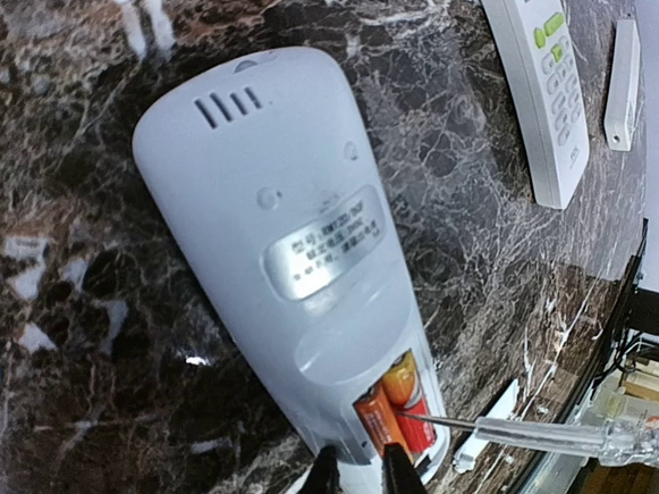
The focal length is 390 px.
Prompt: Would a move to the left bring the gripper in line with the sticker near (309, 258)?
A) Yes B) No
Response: A)

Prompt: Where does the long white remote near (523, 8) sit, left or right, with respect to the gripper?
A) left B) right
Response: B)

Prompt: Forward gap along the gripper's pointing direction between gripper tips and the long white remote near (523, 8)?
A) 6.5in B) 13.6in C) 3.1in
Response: C)

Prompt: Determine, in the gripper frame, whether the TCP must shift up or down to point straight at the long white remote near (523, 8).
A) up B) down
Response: A)

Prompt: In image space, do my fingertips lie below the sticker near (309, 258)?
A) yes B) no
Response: A)

